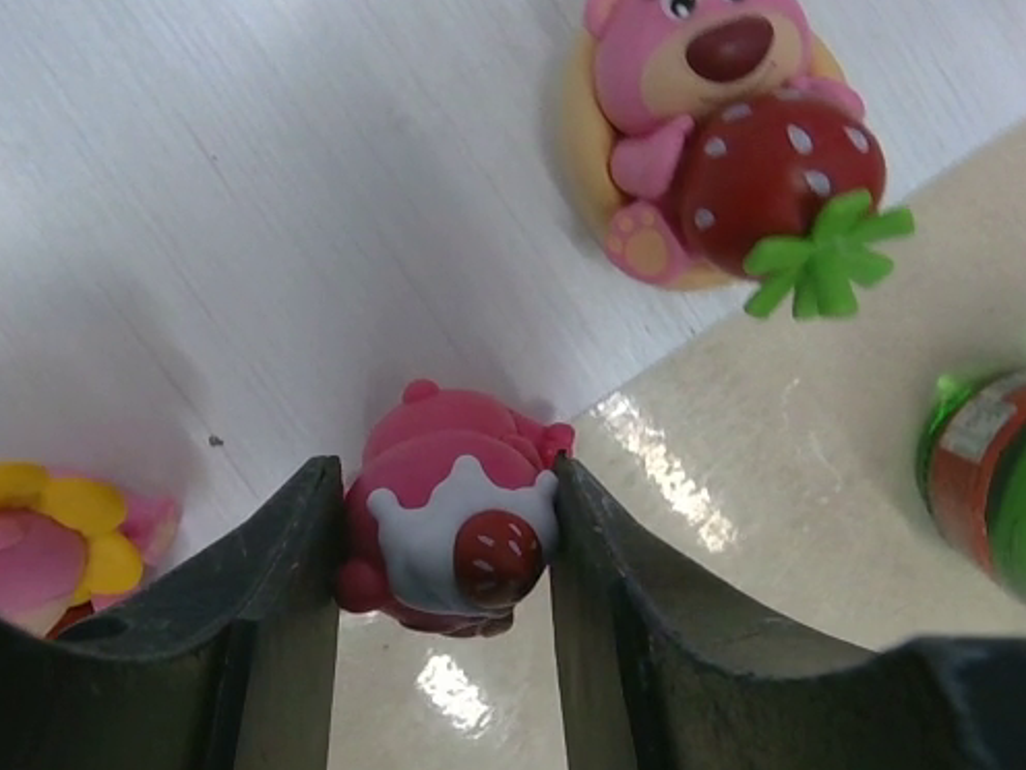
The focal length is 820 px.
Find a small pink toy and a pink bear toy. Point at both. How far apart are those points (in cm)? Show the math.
Small pink toy: pixel (449, 501), depth ≈ 12.1 cm
Pink bear toy: pixel (702, 32), depth ≈ 13.5 cm
Offset across the image ≈ 8.7 cm
Depth offset = 13.5 - 12.1 = 1.4 cm
Straight-line distance = √(offset across the image² + depth offset²) = √(8.7² + 1.4²) = 8.8 cm
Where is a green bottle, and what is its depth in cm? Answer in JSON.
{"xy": [1010, 441], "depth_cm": 20.4}
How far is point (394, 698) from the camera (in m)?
0.253
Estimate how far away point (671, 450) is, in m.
0.241
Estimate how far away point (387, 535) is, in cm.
12.0
